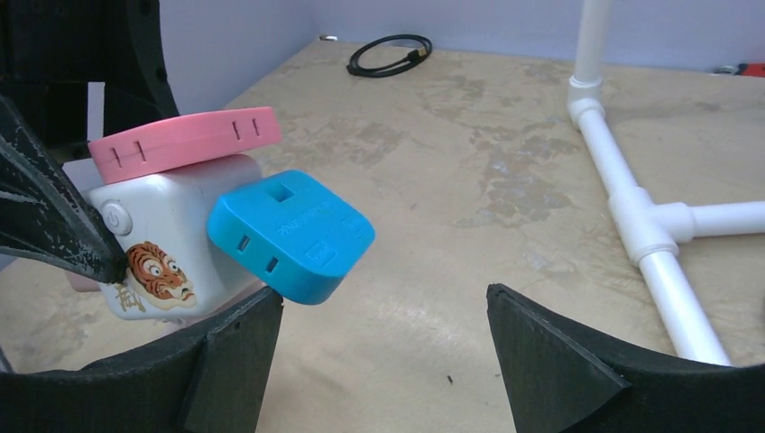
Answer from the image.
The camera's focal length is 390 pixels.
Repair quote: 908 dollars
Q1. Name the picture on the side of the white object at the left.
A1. An orange tiger

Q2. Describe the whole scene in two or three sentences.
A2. Black gripper parts frame the view, and on the left is a white object with pink and blue plastic pieces and a picture of a tiger. Beyond it is a worn, blotchy beige-grey surface with a coiled black cable near the back. White pipes joined by fittings run down the right side.

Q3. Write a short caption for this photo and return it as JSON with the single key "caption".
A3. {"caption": "A white object with pink and blue pieces beside black gripper fingers, with white pipes nearby"}

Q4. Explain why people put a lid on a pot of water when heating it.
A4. A lid traps heat and steam, so the water boils sooner and uses less energy.

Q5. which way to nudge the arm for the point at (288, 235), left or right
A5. To line up with the point at (288, 235), the gripper must shift left.

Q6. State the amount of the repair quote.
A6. 908 dollars

